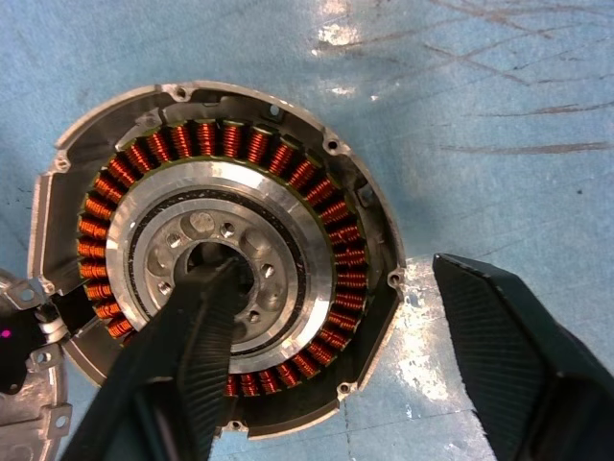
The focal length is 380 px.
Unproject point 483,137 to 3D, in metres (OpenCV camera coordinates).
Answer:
(0.051, -0.028, 0.110)

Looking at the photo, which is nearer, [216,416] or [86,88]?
[216,416]

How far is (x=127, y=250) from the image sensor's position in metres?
0.102

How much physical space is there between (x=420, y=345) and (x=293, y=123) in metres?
0.087

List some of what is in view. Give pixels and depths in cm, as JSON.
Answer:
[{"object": "lid", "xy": [24, 423], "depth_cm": 9.9}]

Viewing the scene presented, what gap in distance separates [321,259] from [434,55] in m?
0.065

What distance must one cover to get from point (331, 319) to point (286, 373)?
0.071 feet

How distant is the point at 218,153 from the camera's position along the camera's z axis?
94 millimetres

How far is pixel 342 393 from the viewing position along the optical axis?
10.0 centimetres

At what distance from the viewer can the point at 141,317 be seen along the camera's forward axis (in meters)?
0.108

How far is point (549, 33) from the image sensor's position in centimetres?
10.0

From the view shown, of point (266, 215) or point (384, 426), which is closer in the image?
point (266, 215)

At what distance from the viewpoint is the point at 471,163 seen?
11.2 centimetres

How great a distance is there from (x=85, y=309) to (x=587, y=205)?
0.498 ft

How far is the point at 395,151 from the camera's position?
0.114m

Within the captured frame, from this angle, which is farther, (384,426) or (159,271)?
(384,426)

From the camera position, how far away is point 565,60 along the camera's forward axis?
102 millimetres

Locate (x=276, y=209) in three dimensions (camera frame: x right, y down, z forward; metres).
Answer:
(-0.007, -0.006, 0.094)
